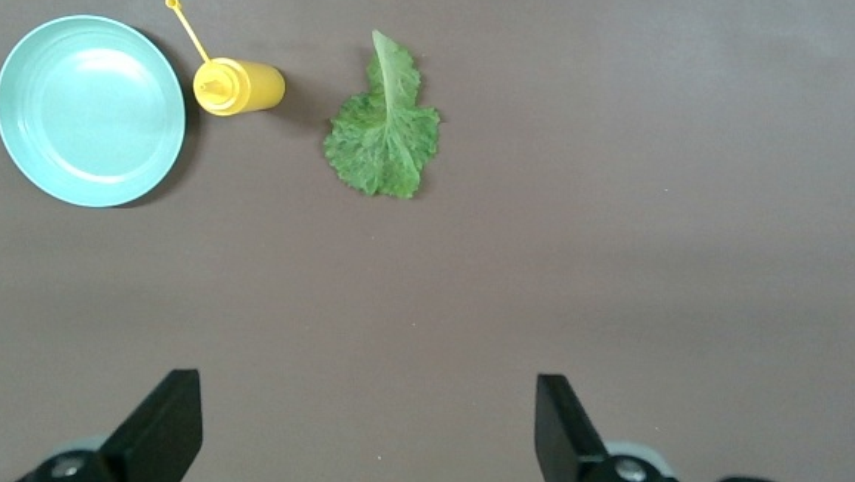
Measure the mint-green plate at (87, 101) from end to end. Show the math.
Physical size: about 19.9 cm
Edge pixels: (20, 41), (160, 181)
Size in the image = sqrt((160 - 20)^2 + (181 - 41)^2) = 198 px
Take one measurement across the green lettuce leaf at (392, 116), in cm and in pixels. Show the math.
Physical size: about 14.3 cm
Edge pixels: (358, 190), (415, 68)
Size in the image = sqrt((415 - 358)^2 + (190 - 68)^2) = 135 px
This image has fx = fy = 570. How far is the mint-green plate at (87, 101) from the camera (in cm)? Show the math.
Depth = focal length * physical size / size in the image = 570 * 19.9 / 198 = 57.3 cm
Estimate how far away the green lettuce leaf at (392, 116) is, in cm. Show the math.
Depth = focal length * physical size / size in the image = 570 * 14.3 / 135 = 60.4 cm
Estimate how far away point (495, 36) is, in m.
0.601
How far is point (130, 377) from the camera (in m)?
0.659
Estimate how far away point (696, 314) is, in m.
0.642
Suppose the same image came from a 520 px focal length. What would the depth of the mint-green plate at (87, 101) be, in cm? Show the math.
Depth = focal length * physical size / size in the image = 520 * 19.9 / 198 = 52.3 cm
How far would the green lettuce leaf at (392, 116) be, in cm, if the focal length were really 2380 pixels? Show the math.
Depth = focal length * physical size / size in the image = 2380 * 14.3 / 135 = 252.1 cm
